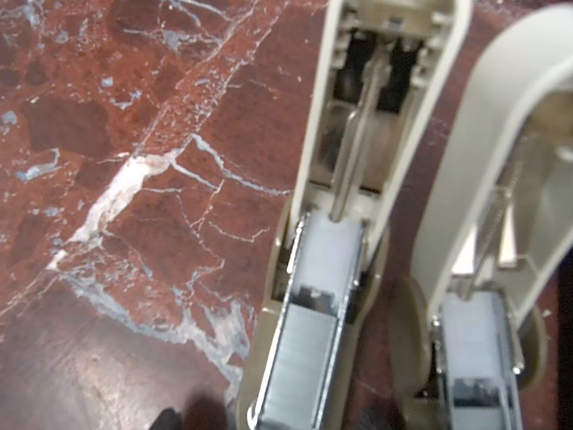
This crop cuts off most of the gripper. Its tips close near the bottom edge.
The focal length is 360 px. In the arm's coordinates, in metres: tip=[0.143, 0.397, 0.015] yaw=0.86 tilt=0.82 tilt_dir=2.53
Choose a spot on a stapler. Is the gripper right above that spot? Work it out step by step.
Stapler: at (397, 19)
Spot straight below the gripper: (259, 426)
Gap right in the image ≈ 0.031 m
Gap up in the image ≈ 0.067 m
Image right, in the arm's axes = (cos(yaw), sin(yaw)) = (cos(0.86), sin(0.86)) = (0.652, 0.758)
Image up, in the arm's axes = (-sin(yaw), cos(yaw)) = (-0.758, 0.652)
Move = gap right * image right + gap up * image up = 0.031 * (0.652, 0.758) + 0.067 * (-0.758, 0.652) = (-0.031, 0.067) m
New position = tip + move = (0.143, 0.397) + (-0.031, 0.067) = (0.112, 0.464) m
Distance to move = sqrt((-0.031)^2 + 0.067^2) = 0.074 m
Lined up (within 0.02 m)? 0.074 >= 0.02, so no
